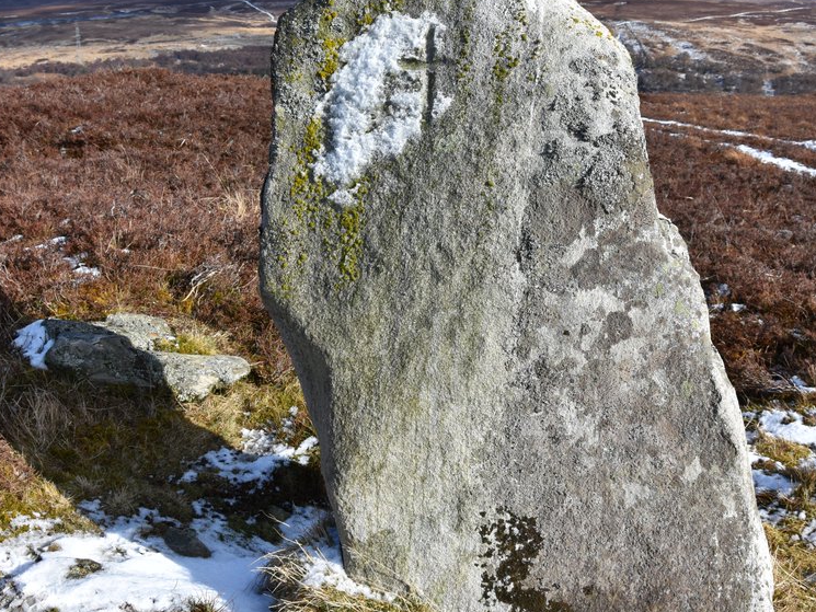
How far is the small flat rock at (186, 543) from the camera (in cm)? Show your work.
Endpoints: (162, 530), (211, 555)
True span ≈ 30.3 cm
Apparent span = √((211 − 162)² + (555 − 530)²) = 55 px
Focal length ≈ 760 px
Depth = focal length × true span / apparent span = 760 × 30.3 / 55 = 418.7 cm
